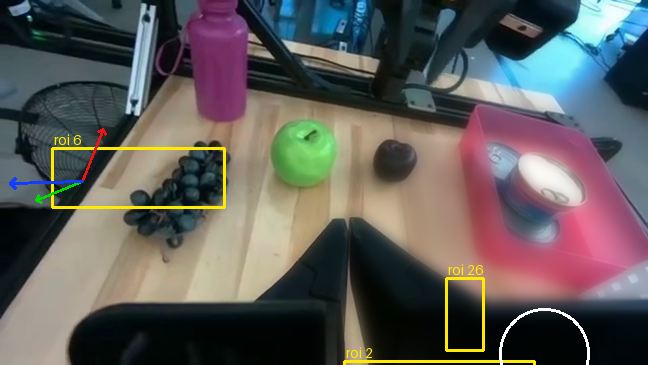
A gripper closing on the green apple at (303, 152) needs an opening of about 78 mm.
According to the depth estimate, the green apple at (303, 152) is 378 mm from the camera.
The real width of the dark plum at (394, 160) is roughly 55 mm.
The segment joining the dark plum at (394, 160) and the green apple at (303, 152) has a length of 126 mm.
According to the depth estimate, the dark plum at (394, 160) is 428 mm from the camera.
